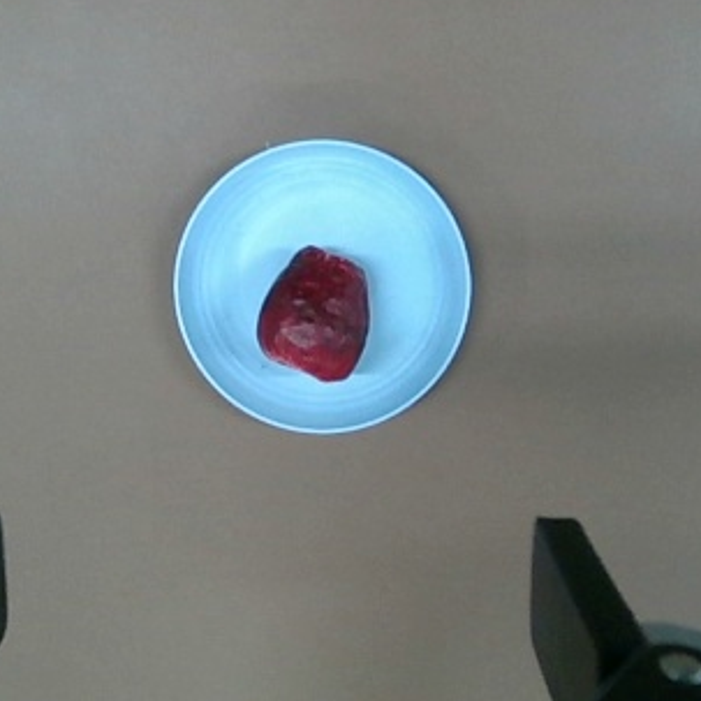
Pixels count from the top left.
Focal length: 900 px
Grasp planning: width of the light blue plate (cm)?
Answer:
19.9
